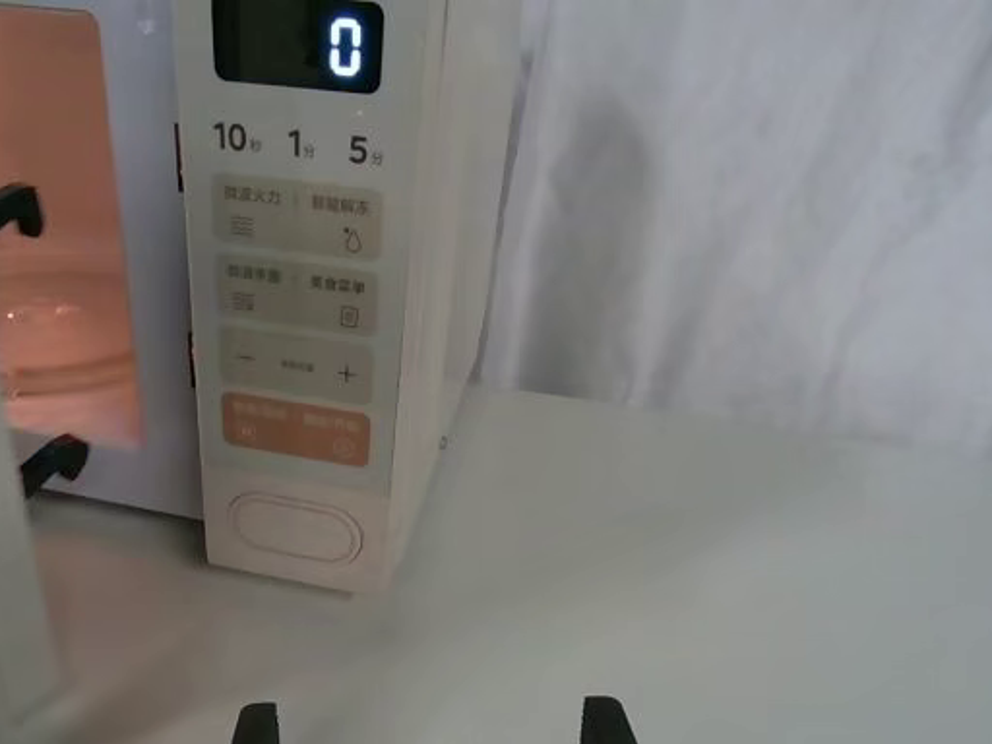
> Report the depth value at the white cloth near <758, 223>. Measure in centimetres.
53.4 centimetres
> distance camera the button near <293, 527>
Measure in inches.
12.4 inches
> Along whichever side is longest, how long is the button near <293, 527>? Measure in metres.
0.056 metres
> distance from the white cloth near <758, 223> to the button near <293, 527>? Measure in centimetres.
41.9 centimetres
